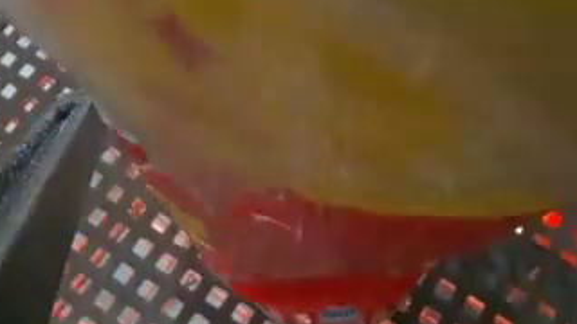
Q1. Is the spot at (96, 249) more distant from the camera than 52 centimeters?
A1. No

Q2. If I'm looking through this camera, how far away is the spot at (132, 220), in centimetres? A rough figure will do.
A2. 22

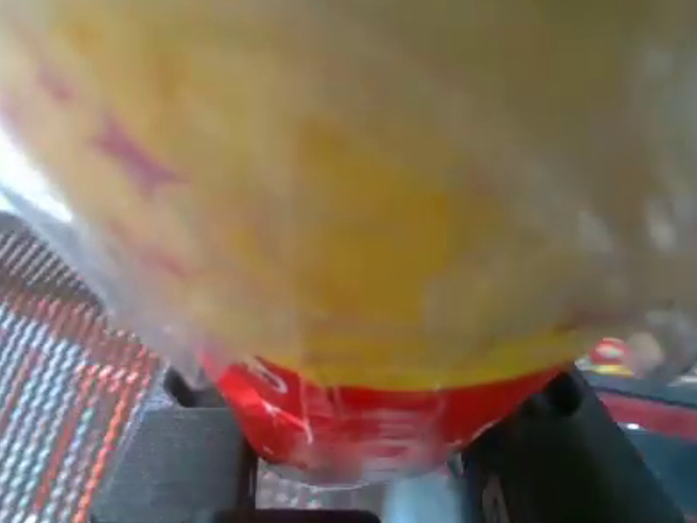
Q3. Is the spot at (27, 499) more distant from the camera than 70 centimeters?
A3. No

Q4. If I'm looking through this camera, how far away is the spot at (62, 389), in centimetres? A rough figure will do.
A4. 40

